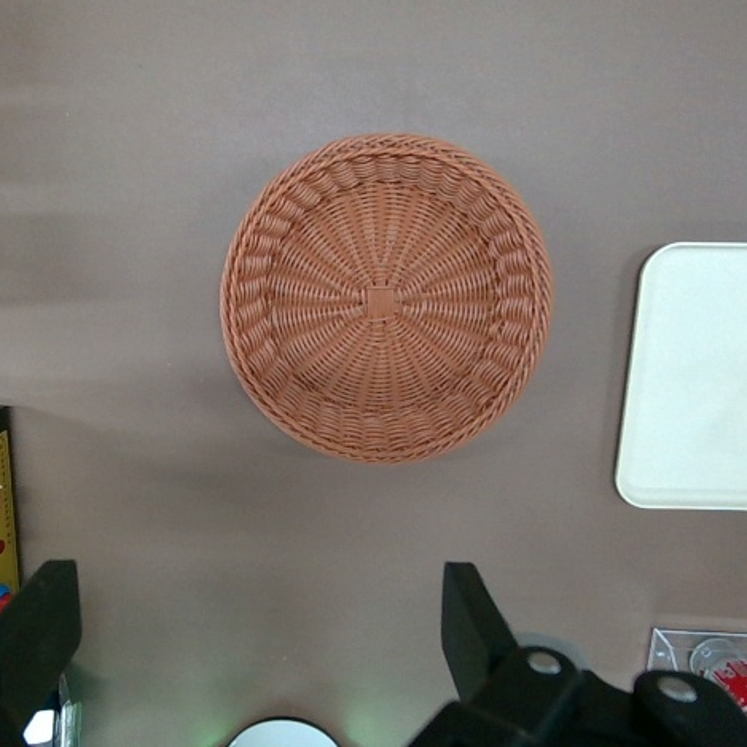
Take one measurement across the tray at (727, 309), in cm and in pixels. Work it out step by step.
Actual size ≈ 26.7 cm
Edge pixels: (715, 508), (719, 243)
Size in the image = √((719 − 715)² + (508 − 243)²) = 265 px
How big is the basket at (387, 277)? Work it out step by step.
Actual size ≈ 28.9 cm
Edge pixels: (222, 299), (550, 299)
Size in the image = 550 − 222 = 328 px
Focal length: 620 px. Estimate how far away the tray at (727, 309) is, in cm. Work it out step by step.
Depth = focal length × actual size ÷ size in the image = 620 × 26.7 ÷ 265 = 62.5 cm
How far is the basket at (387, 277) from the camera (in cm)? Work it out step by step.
Depth = focal length × actual size ÷ size in the image = 620 × 28.9 ÷ 328 = 54.6 cm
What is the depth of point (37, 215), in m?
0.60
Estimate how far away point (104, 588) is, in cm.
68.4
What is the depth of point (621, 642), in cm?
66.9
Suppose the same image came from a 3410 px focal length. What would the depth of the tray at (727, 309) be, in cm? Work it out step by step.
Depth = focal length × actual size ÷ size in the image = 3410 × 26.7 ÷ 265 = 343.6 cm
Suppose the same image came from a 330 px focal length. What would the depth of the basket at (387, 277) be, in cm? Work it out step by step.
Depth = focal length × actual size ÷ size in the image = 330 × 28.9 ÷ 328 = 29.1 cm
